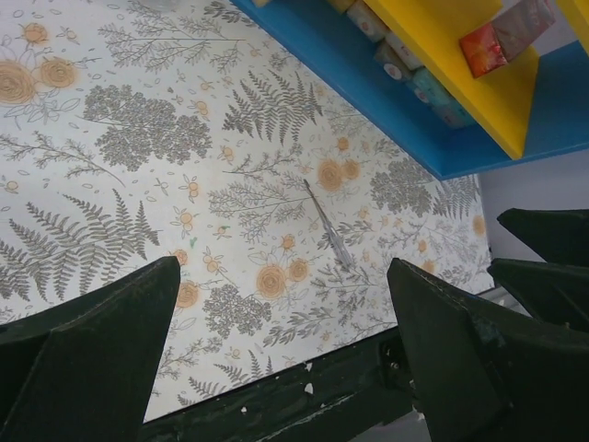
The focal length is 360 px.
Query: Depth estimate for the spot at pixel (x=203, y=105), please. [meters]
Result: I'd say 0.415m.
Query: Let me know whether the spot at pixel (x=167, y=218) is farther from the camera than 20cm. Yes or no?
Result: Yes.
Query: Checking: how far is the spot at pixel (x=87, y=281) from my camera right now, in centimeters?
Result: Around 33.7cm.
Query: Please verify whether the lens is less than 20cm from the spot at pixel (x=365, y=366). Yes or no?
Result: No.
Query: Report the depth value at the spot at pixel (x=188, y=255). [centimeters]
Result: That's 39.0cm.
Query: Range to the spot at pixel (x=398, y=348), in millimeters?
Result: That's 536mm.
